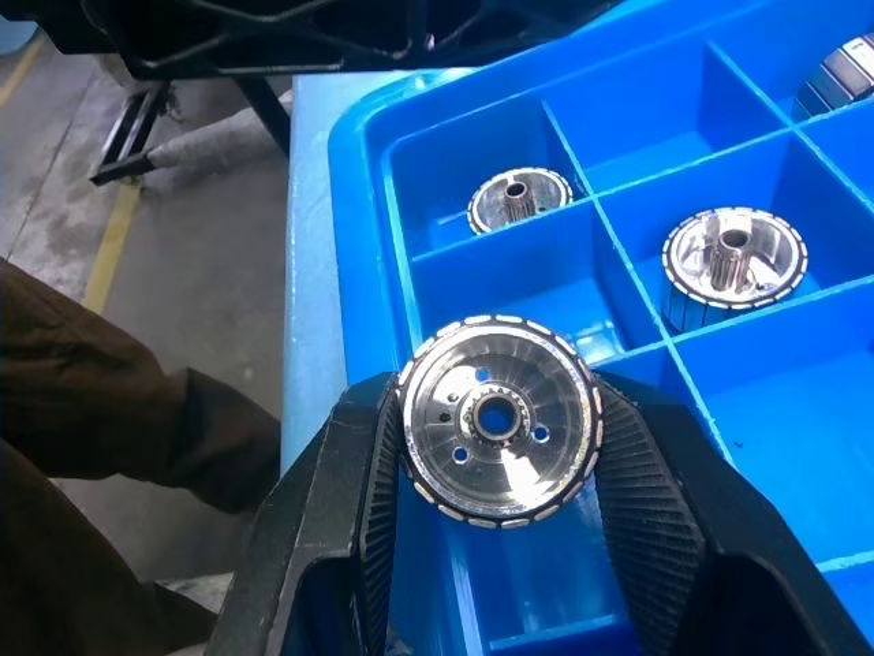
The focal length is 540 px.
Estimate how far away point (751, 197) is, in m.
0.152
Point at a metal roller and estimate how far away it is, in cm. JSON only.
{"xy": [499, 397], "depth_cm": 9.6}
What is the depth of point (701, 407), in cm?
10.8
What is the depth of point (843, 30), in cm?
16.0
